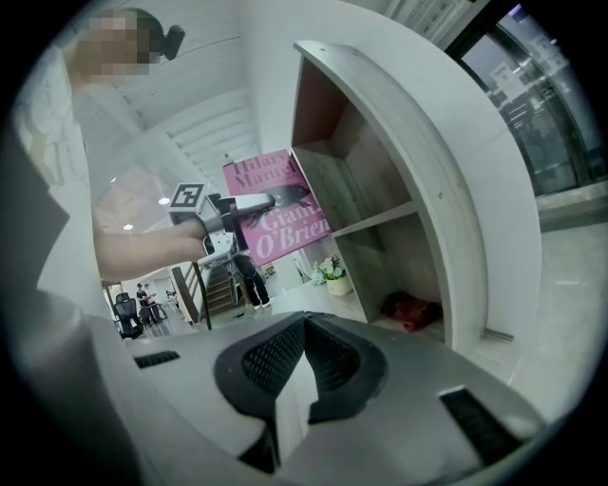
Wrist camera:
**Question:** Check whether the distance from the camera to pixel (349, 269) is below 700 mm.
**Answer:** Yes

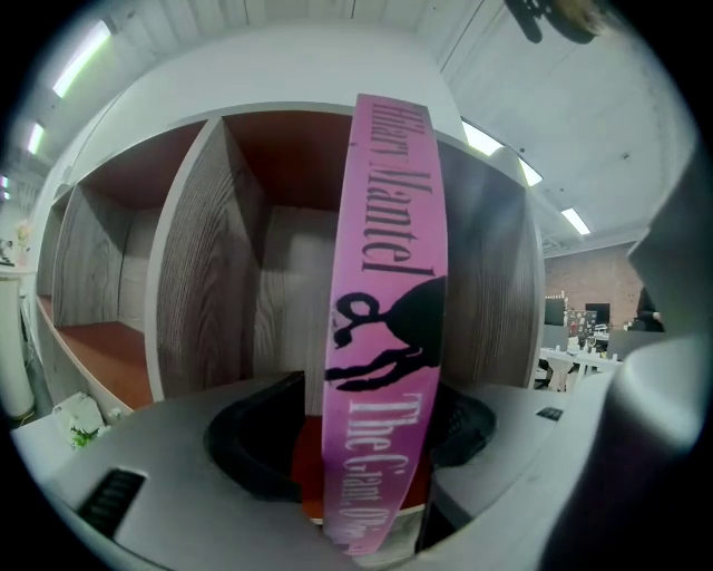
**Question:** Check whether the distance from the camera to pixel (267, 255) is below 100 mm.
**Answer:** No

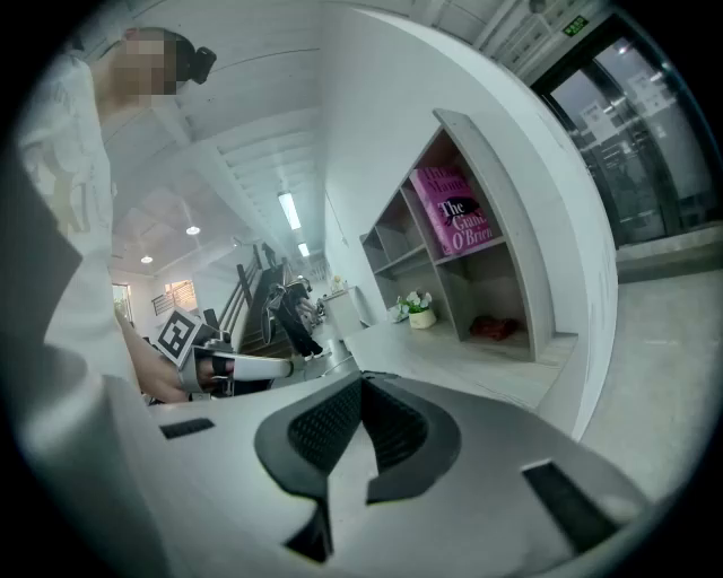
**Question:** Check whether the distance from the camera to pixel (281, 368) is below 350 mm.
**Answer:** Yes

